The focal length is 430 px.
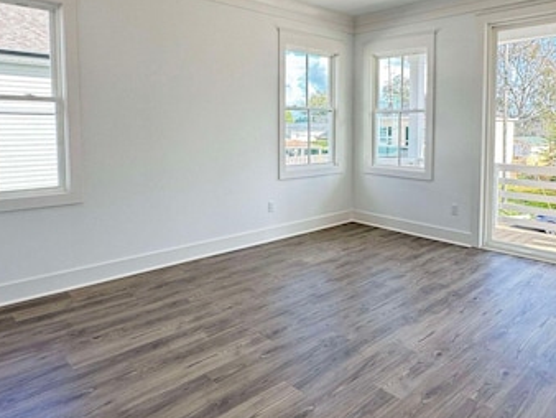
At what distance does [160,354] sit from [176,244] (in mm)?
1742

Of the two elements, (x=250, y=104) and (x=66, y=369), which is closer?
(x=66, y=369)

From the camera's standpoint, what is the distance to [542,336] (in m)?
2.61

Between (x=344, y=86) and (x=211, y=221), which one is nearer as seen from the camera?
(x=211, y=221)

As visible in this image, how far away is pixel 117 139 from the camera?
12.9 ft

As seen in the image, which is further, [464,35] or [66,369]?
[464,35]

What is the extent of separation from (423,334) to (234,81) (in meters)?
3.08

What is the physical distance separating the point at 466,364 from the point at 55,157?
3343mm

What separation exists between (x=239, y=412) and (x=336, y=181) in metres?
3.79

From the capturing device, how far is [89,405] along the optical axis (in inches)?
92.8

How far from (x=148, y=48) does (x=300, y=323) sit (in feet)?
8.86

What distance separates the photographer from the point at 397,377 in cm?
234

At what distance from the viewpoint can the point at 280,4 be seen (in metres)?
4.61

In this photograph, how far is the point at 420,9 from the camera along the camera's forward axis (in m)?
4.54

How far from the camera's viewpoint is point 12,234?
360cm

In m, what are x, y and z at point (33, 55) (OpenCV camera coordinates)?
(-1.82, -1.20, 3.52)

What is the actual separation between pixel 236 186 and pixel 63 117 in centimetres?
171

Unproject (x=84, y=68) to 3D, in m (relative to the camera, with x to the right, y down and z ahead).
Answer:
(-1.52, -1.16, 3.66)

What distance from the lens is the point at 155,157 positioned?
163 inches

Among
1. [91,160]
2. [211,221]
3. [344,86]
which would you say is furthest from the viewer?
[344,86]

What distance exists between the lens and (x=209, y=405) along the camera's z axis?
7.45 ft

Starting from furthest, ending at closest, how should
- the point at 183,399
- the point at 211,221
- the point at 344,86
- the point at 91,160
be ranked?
1. the point at 344,86
2. the point at 211,221
3. the point at 91,160
4. the point at 183,399

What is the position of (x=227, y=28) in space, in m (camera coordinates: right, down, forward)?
(-0.49, -1.85, 4.35)
